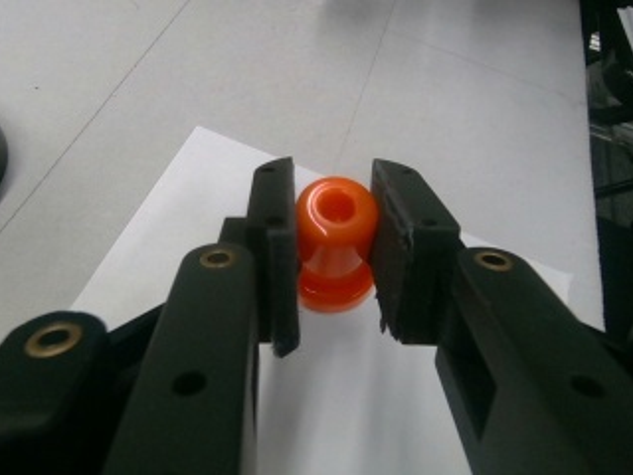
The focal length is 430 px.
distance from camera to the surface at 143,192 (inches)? Approx. 5.7 in.
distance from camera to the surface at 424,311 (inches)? Approx. 3.2 in.
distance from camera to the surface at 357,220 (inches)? Approx. 3.4 in.
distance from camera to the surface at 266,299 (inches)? Approx. 2.8 in.
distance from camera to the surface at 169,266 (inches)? Approx. 5.3 in.
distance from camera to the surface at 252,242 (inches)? Approx. 2.9 in.
